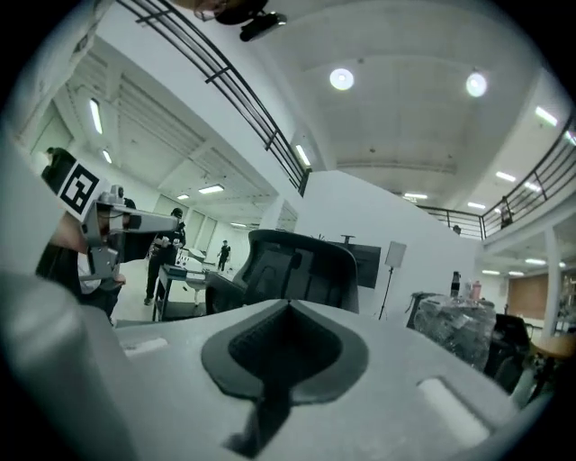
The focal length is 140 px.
distance between the surface at 214,158 and the surface at 360,252: 3.2 m
farthest of the surface at 360,252 and the surface at 383,181: the surface at 383,181
the surface at 384,167-the surface at 415,240 closer to camera: the surface at 415,240
the surface at 199,167 range from camera: 2.5 m
est. distance the surface at 383,181 to the surface at 384,167: 0.9 m
